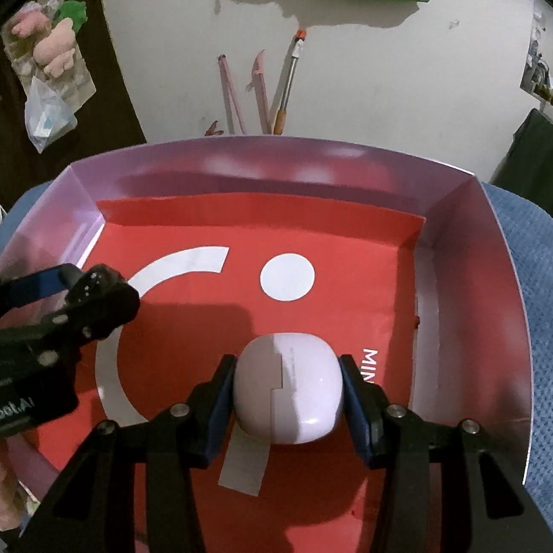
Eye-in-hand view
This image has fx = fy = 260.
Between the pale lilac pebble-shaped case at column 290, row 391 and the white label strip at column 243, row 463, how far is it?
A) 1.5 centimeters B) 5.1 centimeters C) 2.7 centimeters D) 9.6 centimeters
B
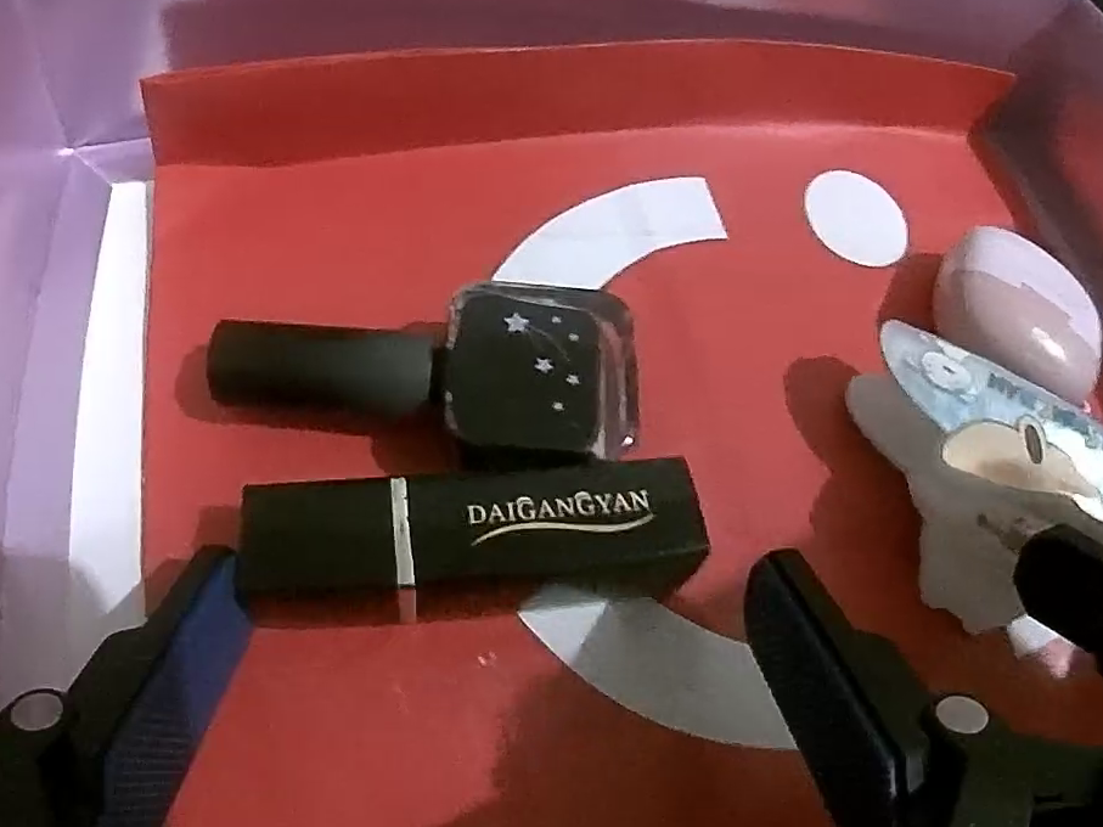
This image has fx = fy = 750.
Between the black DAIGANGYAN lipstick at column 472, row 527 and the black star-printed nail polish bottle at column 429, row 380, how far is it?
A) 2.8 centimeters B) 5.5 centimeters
A
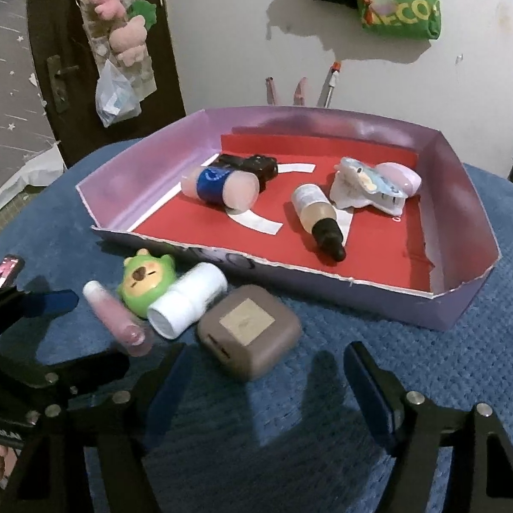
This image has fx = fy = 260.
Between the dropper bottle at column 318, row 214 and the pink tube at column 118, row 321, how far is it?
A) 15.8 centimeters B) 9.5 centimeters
A
